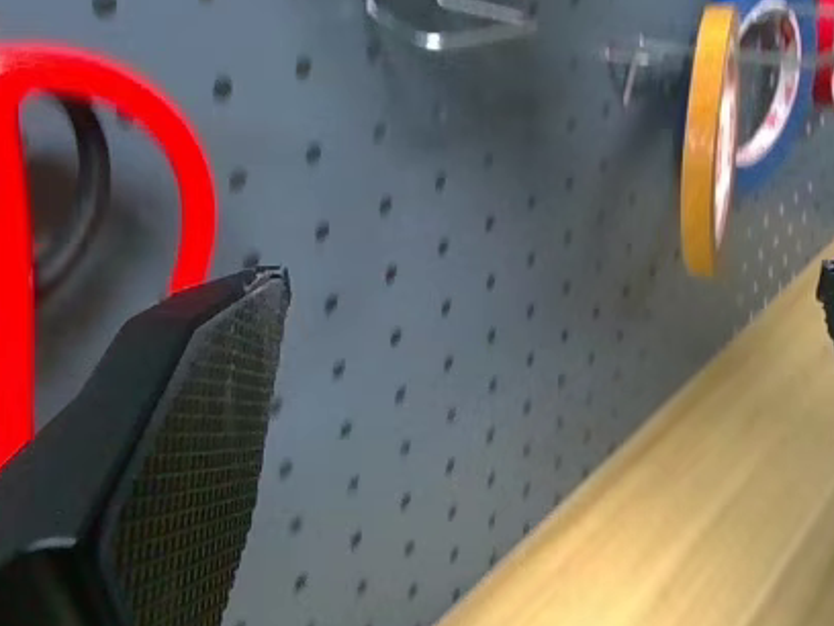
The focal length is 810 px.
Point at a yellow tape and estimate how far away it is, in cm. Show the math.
Pixel: (704, 142)
Edge pixels: (699, 275), (719, 4)
Size in pixels = √((719 − 699)² + (275 − 4)²) = 272 px
Real size ≈ 10.6 cm
Depth = focal length × real size / size in pixels = 810 × 10.6 / 272 = 31.6 cm
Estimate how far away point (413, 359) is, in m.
0.273
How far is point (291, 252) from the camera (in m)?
0.220
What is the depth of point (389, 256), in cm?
25.1
